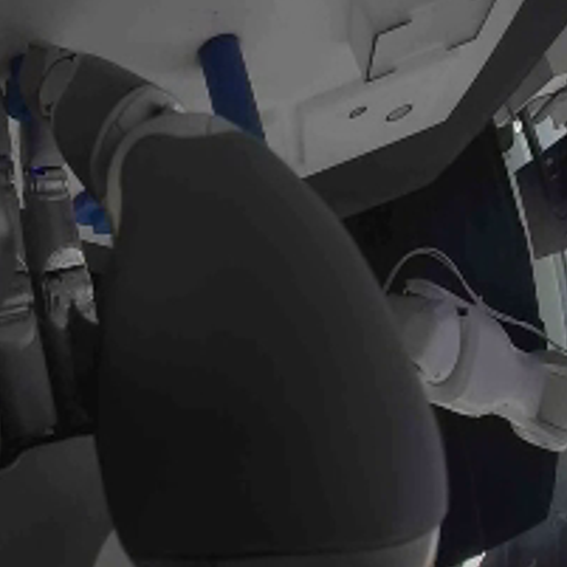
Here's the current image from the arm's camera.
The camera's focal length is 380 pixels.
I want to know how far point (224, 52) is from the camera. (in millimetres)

The range from the camera to point (224, 52) is 124 mm.

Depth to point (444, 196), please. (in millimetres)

The camera is separated from point (444, 196) by 1342 mm.

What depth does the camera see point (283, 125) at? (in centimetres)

Seen from the camera, point (283, 125) lies at a depth of 24.6 cm.

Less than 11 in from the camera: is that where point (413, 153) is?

nope

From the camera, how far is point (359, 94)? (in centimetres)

Point (359, 94) sits 23.1 cm from the camera.

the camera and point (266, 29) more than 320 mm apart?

nope

